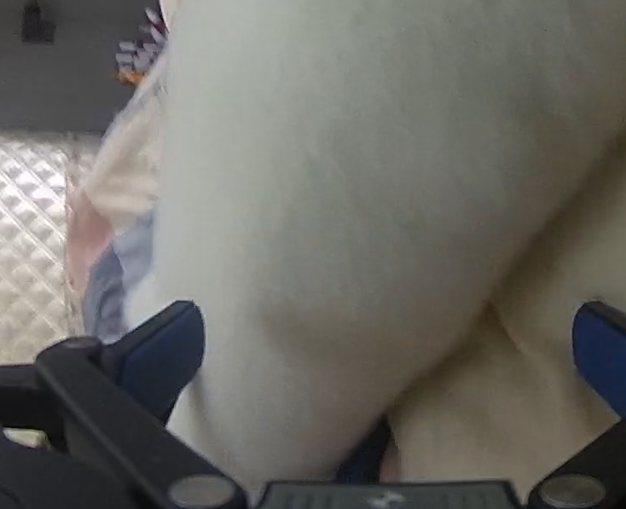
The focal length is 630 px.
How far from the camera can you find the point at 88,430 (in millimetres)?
76

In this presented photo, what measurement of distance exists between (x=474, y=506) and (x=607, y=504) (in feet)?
0.05

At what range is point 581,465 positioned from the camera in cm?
6.4

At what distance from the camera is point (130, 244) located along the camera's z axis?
86.2 cm

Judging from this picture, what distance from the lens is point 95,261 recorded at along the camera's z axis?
0.93 metres

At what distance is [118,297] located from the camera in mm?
842

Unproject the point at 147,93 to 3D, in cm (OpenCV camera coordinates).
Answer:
(-24.5, -22.7, 87.4)

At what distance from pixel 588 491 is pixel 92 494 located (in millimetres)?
51

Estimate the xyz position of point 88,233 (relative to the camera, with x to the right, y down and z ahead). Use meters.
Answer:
(-0.355, -0.025, 0.952)

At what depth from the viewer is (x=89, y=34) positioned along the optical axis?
4.976 feet

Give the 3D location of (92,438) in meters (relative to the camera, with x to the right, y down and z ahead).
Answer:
(-0.028, 0.024, 0.075)

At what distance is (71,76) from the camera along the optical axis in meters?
1.43

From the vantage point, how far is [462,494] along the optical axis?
0.06 meters

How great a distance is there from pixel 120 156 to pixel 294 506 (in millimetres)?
896

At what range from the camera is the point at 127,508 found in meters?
0.06
